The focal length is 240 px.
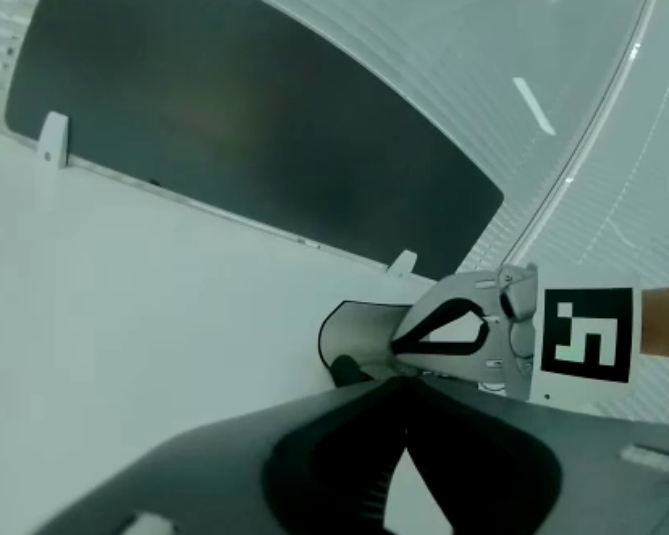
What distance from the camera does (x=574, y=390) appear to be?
0.08 meters

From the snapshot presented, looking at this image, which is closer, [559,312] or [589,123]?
[559,312]

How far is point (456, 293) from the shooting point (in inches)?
7.20

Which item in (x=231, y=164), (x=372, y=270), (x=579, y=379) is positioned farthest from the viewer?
(x=372, y=270)

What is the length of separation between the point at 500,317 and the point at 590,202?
0.56 m

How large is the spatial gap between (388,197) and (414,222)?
0.224 feet

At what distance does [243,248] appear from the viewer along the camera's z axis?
0.29 m

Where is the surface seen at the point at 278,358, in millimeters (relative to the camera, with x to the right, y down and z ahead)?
(-47, 73, 200)

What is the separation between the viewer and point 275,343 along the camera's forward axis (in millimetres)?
209

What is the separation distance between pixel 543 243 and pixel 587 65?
47.9cm

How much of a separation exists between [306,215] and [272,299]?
0.461 ft

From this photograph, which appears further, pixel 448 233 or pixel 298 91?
pixel 448 233

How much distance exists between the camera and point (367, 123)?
0.29 meters

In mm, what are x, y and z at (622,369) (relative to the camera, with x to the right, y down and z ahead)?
(139, 56, 63)

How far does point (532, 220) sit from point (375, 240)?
0.44m

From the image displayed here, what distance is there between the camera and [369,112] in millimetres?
278

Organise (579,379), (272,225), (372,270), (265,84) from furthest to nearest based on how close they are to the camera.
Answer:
(372,270)
(272,225)
(265,84)
(579,379)

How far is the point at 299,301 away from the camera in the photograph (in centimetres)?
26.7

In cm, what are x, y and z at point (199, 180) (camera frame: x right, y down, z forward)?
(-16.7, -10.2, 28.7)

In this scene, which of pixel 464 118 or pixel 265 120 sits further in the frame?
pixel 464 118

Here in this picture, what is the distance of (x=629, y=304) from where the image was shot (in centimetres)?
6.5

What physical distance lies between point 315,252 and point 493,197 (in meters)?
0.35

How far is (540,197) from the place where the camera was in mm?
448
